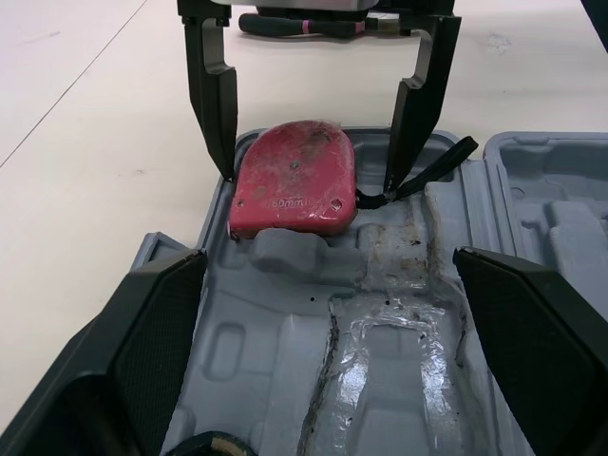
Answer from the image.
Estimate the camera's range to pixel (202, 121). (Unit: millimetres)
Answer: Estimated at 168 mm.
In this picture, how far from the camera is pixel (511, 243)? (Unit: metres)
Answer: Maybe 0.154 m.
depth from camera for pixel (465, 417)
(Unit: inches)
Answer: 4.9 in.
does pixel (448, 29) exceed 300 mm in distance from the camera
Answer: no
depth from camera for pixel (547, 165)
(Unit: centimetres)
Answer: The camera is 17.9 cm from pixel (547, 165).
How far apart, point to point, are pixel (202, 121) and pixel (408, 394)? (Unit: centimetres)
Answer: About 14.1 cm apart.
